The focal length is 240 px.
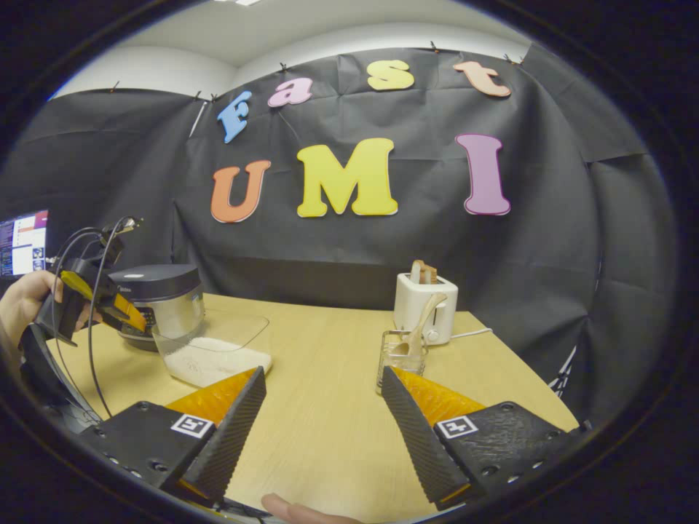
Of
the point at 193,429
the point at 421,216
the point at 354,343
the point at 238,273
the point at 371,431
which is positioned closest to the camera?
the point at 193,429

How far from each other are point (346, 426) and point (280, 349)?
0.289 m

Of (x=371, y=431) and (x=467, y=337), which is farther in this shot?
(x=467, y=337)

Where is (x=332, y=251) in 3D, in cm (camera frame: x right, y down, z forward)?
(-5.7, -4.3, 82.7)

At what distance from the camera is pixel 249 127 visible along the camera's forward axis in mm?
874

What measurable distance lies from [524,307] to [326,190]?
2.785 feet

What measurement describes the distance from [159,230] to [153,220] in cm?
7.2

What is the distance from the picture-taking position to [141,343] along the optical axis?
366mm

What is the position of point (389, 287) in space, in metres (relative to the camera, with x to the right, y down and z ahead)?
(0.138, 0.092, 0.797)

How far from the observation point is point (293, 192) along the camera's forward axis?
842 millimetres

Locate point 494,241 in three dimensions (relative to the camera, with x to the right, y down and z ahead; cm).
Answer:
(48.2, -8.6, 69.2)

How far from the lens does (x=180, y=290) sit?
1.323 feet

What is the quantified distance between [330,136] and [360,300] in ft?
2.284

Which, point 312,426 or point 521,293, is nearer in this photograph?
point 312,426

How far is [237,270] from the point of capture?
0.921m

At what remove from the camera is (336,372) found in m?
0.415

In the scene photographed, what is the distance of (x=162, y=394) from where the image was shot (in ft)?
0.802

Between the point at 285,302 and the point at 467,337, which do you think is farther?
the point at 285,302

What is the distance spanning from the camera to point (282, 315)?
0.734 meters

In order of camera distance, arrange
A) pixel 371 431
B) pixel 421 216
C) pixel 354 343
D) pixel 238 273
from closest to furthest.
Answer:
1. pixel 371 431
2. pixel 354 343
3. pixel 421 216
4. pixel 238 273

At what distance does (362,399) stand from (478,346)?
368 millimetres

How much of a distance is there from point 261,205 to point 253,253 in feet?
0.717

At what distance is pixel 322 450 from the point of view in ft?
0.679
